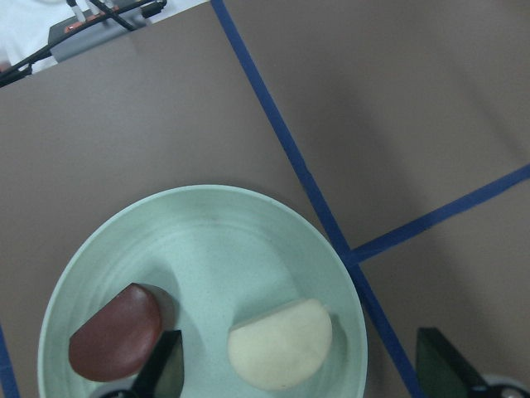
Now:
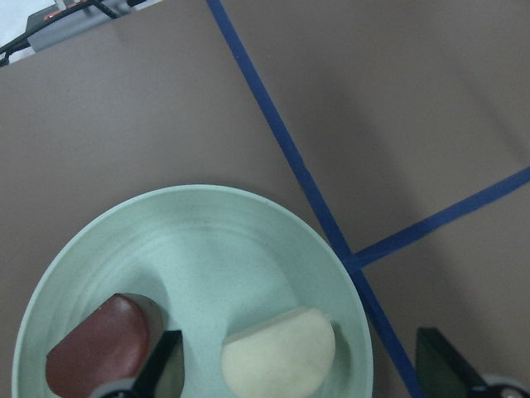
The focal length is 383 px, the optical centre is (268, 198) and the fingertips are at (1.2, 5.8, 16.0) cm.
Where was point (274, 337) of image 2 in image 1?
[275, 325]
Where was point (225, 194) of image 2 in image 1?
[232, 193]
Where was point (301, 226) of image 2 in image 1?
[303, 224]
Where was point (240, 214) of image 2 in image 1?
[246, 212]
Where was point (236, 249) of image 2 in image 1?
[242, 244]
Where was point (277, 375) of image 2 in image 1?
[278, 359]
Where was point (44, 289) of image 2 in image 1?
[67, 280]
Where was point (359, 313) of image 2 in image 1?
[355, 304]
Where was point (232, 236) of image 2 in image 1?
[239, 232]
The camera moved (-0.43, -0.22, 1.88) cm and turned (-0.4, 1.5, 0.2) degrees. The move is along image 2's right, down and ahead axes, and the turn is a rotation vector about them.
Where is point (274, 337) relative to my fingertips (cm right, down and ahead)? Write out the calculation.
In image 1: (275, 325)
Lens distortion: small
With the camera's turn undone = (275, 325) rotated by (0.4, -1.5, -0.2) degrees = (265, 322)
Shift in y = 322 - 337 = -15 px
Pixels from centre = 322 - 198 = 124 px
Depth = (focal length * move down - pixels from centre * move ahead) / shift = (383 * (-0.22) - 124 * 1.88) / (-15) = (-84.26 - 233.12) / (-15) = -317.38 / (-15) = 21.2 cm
Right of the camera = (x - centre x) * depth / focal length = (274 - 268) * 21.2 / 383 = 0.3 cm
Down from the camera = (y - centre y) * depth / focal length = (337 - 198) * 21.2 / 383 = 7.7 cm
Offset = (right, down, depth) - fingertips = (0.3, 7.7, 21.2) - (1.2, 5.8, 16.0) = (-0.9, 1.9, 5.2) cm
Would closing now pinch that exact spot? no
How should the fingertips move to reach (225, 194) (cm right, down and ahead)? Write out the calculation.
In image 1: (232, 193)
Lens distortion: small
With the camera's turn undone = (232, 193) rotated by (0.4, -1.5, -0.2) degrees = (222, 190)
Shift in y = 190 - 194 = -4 px, too small to triangulate
Depth by eye ≈ 23.3 cm
Right of the camera = (x - centre x) * depth / focal length = (225 - 268) * 23.3 / 383 = -2.6 cm
Down from the camera = (y - centre y) * depth / focal length = (194 - 198) * 23.3 / 383 = -0.2 cm
Offset = (right, down, depth) - fingertips = (-2.6, -0.2, 23.3) - (1.2, 5.8, 16.0) = (-3.8, -6.0, 7.3) cm
Would closing now pinch that exact spot? no
